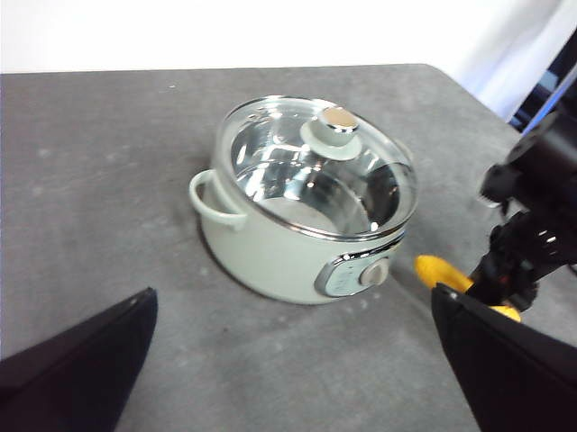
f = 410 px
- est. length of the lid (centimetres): 23.1
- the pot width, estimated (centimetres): 21.7
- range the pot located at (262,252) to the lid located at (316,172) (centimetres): 18.5
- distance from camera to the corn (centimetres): 49.7
